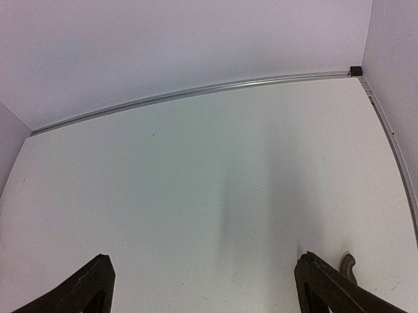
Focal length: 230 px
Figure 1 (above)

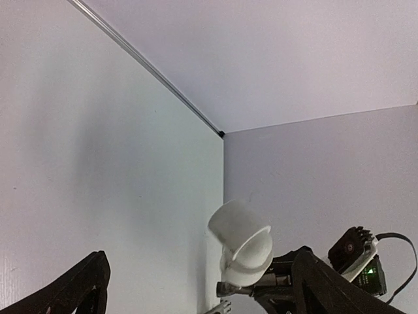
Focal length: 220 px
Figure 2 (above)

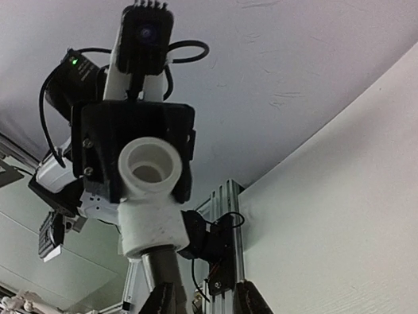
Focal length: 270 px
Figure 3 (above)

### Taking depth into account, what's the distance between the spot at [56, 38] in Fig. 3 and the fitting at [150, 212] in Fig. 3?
Around 51.9 cm.

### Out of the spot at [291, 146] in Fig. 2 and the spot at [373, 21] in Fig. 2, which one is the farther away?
The spot at [291, 146] in Fig. 2 is deeper.

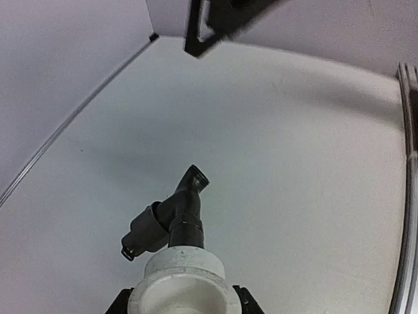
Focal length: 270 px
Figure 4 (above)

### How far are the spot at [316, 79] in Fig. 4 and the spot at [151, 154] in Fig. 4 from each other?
Somewhere around 42.7 cm.

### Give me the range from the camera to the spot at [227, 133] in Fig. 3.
Estimated at 62.5 cm.

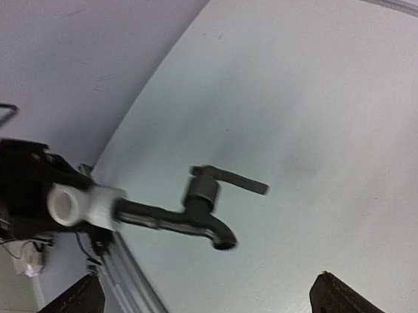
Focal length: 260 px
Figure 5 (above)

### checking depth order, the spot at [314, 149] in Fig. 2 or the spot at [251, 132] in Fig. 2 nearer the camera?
Should be the spot at [314, 149] in Fig. 2.

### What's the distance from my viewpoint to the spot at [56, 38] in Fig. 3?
Roughly 47.3 cm from the viewpoint.

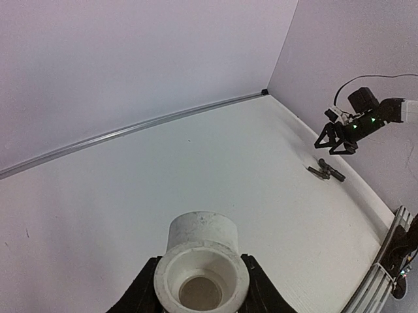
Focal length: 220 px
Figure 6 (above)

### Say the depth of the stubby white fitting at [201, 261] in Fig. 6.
8.3 cm, roughly.

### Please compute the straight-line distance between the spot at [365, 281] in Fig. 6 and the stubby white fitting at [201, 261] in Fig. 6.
They're about 59.2 cm apart.

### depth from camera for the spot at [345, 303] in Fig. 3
It's about 32.3 cm away.

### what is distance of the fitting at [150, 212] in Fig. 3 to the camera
Roughly 13.8 cm from the viewpoint.

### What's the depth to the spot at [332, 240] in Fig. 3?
Depth: 40.7 cm.

